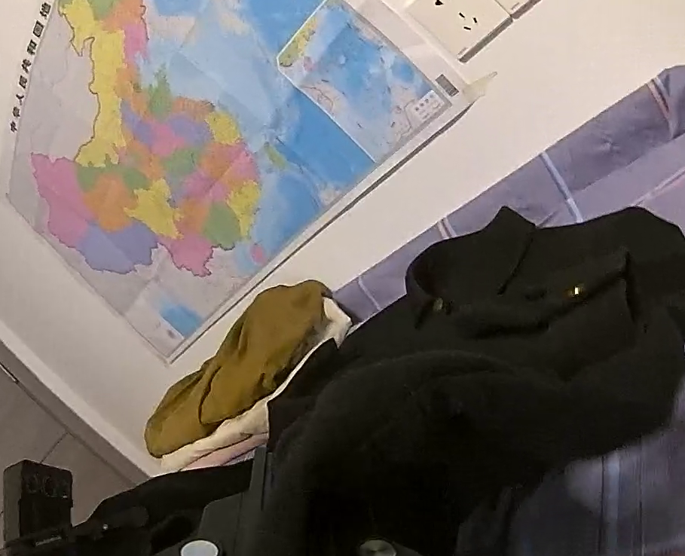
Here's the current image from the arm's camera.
camera range to the wall map at (206, 132) (cm) = 66.2
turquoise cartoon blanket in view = NO
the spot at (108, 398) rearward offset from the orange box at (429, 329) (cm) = no orange box visible
the spot at (615, 538) vs the spot at (608, 103) nearer camera = spot at (615, 538)
